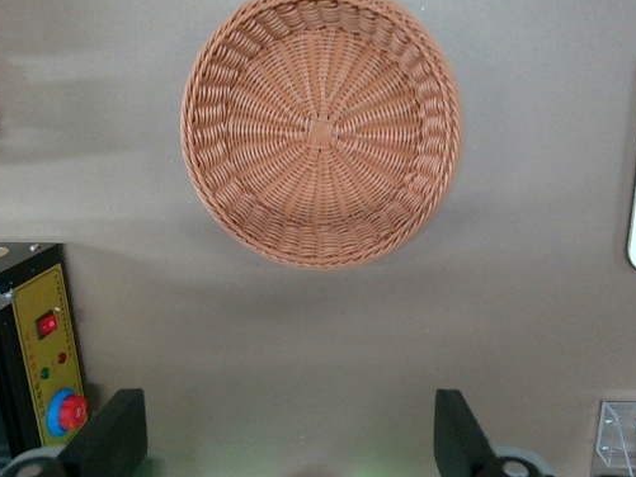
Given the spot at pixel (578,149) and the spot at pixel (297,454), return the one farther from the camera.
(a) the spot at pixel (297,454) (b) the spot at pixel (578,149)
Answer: (a)
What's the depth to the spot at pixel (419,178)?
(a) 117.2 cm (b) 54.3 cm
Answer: (b)
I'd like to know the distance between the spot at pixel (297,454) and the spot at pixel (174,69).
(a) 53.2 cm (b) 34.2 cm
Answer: (a)
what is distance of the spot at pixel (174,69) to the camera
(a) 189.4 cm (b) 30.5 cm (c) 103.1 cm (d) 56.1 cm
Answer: (d)
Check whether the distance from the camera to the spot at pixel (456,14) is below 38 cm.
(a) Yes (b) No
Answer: (b)
